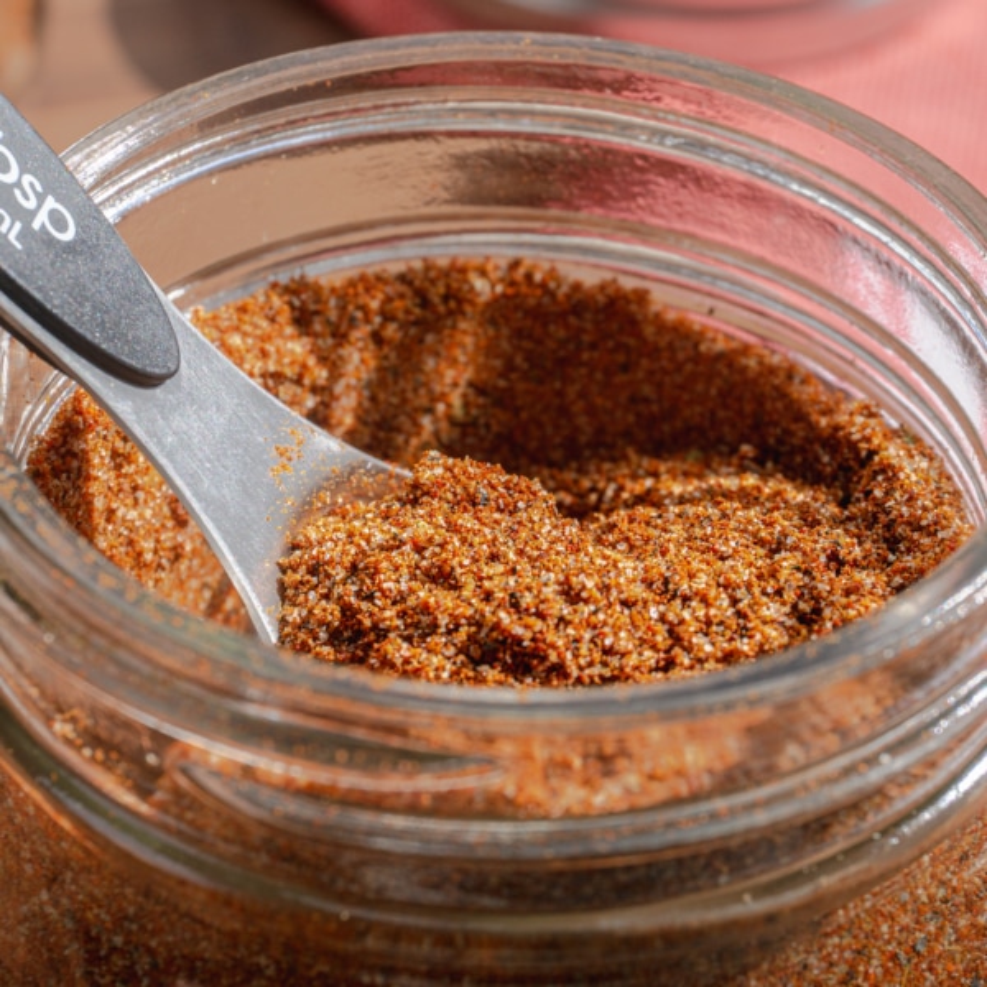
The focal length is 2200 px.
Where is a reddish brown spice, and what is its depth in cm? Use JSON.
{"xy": [571, 505], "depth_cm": 17.6}
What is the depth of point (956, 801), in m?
0.145
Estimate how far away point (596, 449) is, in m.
0.181
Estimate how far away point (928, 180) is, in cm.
16.2
